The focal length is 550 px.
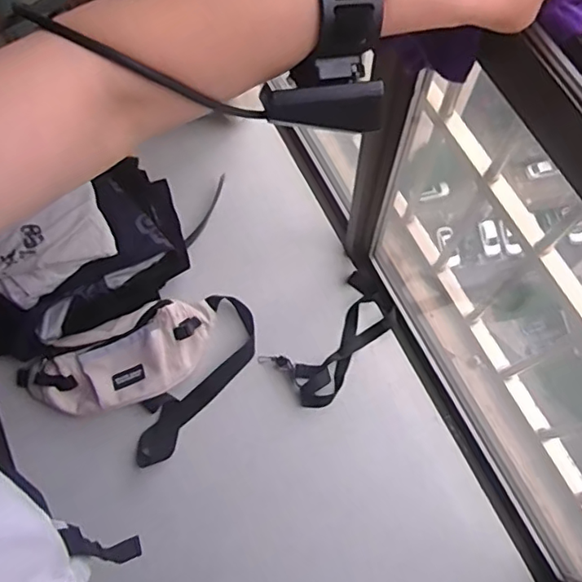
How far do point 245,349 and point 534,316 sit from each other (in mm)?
507

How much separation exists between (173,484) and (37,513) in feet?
2.038

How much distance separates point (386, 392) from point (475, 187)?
0.405 m

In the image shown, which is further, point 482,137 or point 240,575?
point 482,137

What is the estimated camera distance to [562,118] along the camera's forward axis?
1.314 feet

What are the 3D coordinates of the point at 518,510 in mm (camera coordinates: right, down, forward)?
(374, 361, 902)

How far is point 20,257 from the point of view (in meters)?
0.896

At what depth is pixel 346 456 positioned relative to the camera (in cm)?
95.9

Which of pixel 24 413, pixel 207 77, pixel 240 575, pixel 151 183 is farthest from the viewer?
pixel 151 183

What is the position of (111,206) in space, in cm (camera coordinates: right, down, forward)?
(-32.2, -15.1, 98.4)

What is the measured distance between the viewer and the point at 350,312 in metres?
1.012

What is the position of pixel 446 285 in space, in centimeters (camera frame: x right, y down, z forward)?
(29.2, -1.0, 103.4)

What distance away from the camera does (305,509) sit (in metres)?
0.926

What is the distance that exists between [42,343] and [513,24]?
0.861 meters

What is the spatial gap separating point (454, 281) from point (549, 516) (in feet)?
1.387

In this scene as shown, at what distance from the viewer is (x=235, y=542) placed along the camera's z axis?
0.898 metres

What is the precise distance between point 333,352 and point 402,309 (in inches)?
5.86

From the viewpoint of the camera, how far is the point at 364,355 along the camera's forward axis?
3.253ft

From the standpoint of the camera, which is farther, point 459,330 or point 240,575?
point 459,330

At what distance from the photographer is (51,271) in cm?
90.6

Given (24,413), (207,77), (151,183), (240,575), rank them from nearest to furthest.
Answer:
(207,77)
(240,575)
(24,413)
(151,183)

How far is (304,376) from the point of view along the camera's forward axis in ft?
3.218

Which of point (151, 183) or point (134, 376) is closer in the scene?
point (134, 376)
